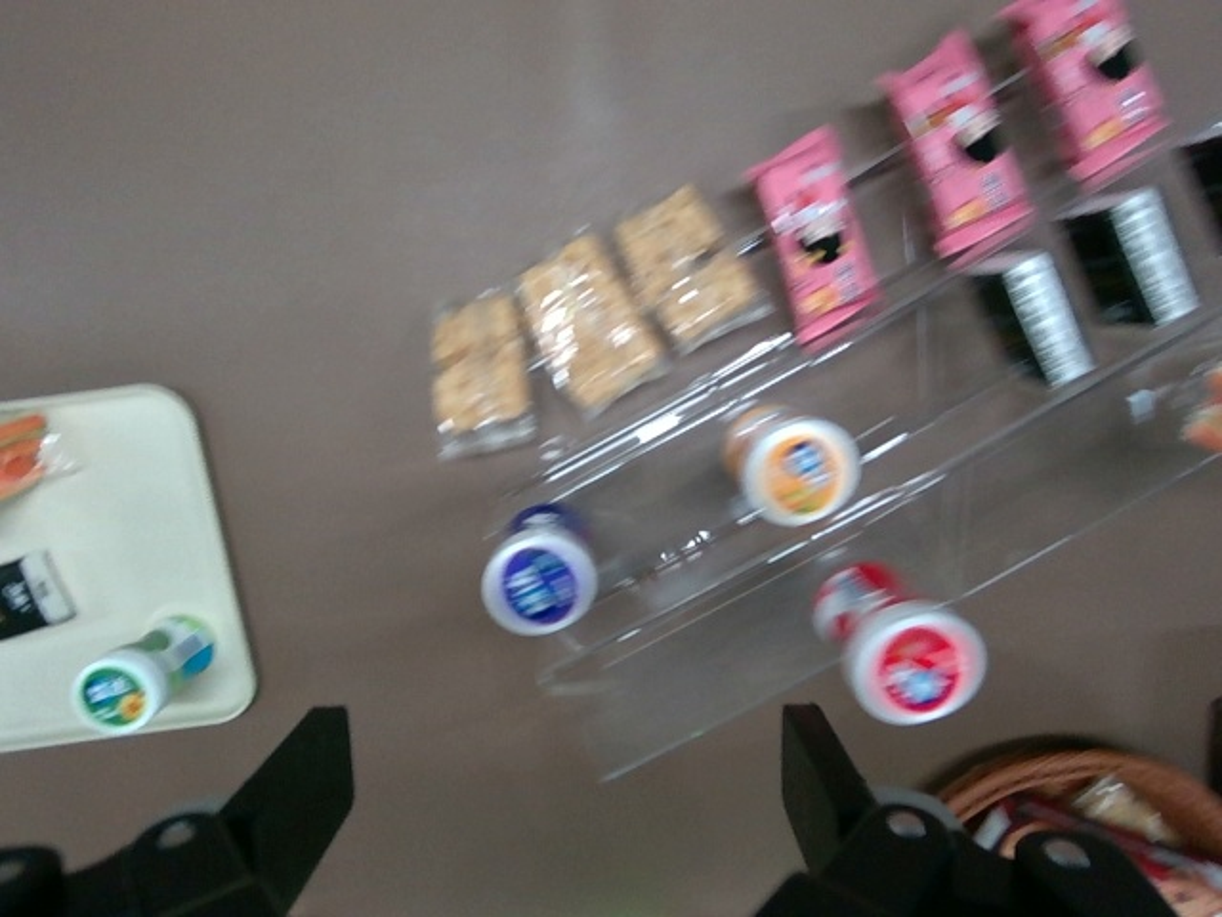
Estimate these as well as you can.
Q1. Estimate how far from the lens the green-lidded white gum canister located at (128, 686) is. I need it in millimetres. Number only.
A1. 493

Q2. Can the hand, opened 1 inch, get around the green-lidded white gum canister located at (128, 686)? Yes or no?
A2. no

